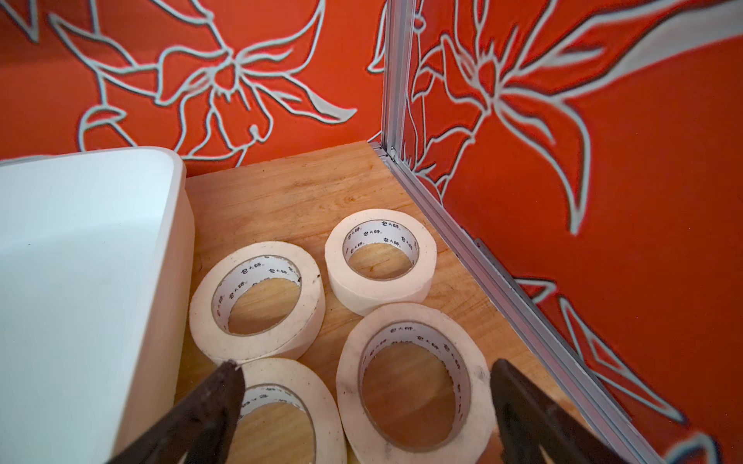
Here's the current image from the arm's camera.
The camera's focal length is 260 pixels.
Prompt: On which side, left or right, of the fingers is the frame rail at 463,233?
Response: Right

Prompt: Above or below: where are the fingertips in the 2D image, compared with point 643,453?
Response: Above

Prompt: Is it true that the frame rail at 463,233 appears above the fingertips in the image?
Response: Yes

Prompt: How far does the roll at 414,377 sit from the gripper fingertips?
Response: Approx. 153 mm

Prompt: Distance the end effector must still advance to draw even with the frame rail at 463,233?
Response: Approx. 284 mm

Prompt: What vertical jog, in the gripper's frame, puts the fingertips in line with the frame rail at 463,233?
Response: 94 mm down

